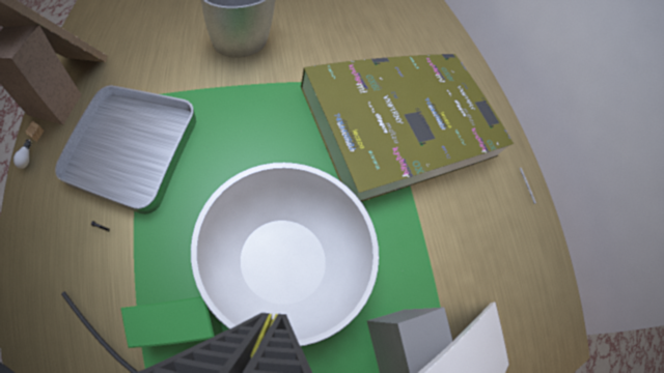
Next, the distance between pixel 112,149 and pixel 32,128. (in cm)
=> 14.3
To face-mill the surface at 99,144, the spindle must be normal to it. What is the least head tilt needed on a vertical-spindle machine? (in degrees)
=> 0
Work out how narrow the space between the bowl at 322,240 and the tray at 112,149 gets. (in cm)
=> 7.1
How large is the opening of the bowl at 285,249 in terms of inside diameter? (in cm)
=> 13.1
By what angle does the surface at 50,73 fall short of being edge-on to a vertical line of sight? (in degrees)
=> 0
